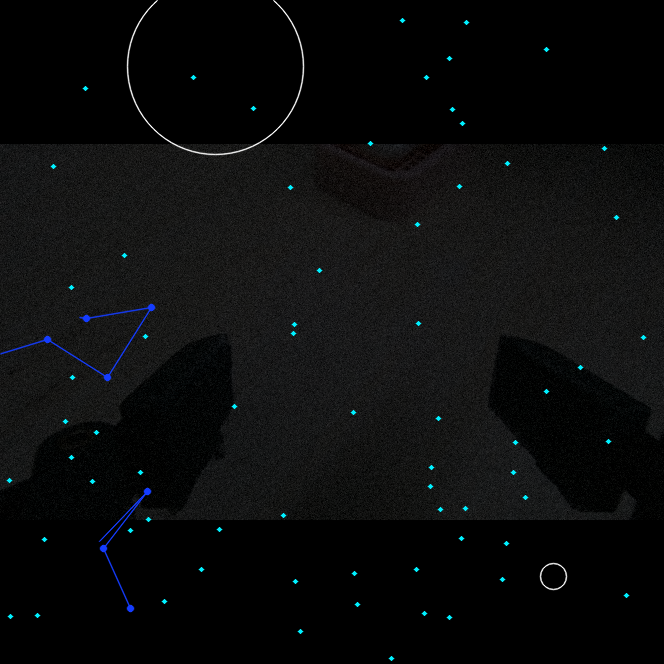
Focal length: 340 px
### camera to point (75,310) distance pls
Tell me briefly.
It's roughly 20.1 cm from the lens.

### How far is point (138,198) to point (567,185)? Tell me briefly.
Around 33.7 cm, point to point.

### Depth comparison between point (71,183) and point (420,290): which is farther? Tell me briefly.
point (71,183)

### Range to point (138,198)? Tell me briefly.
Roughly 25.3 cm.

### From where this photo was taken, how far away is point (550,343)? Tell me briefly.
Around 19.7 cm.

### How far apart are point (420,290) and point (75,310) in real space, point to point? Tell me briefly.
My estimate is 20.9 cm.

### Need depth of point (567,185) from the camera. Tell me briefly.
It's 27.2 cm away.

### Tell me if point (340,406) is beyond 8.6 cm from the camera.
Yes.

